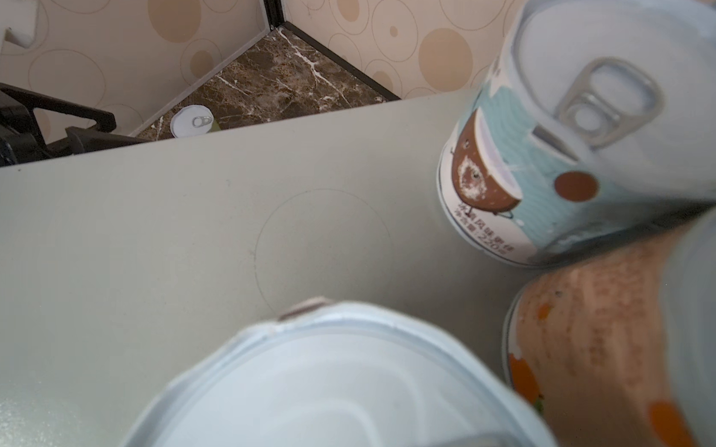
Prompt: Give me the range from the camera to point (545, 72). In metres, please.
Response: 0.085 m

Prompt: Point (39, 346) is how far from the camera? In metres, please.
Response: 0.103 m

Prompt: Give me the depth of point (519, 51). In metres, please.
Response: 0.088 m

Prompt: Calculate the distance from point (597, 59) to point (166, 147). In metres, please.
Response: 0.173 m

Prompt: Is point (440, 140) less than 0.32 m away from where the picture was taken?
Response: yes

Prompt: Camera-to-point (597, 59) range? In metres, please.
Response: 0.087 m

Prompt: Find which of point (544, 36) and point (166, 147) lies farther from the camera.
Response: point (166, 147)

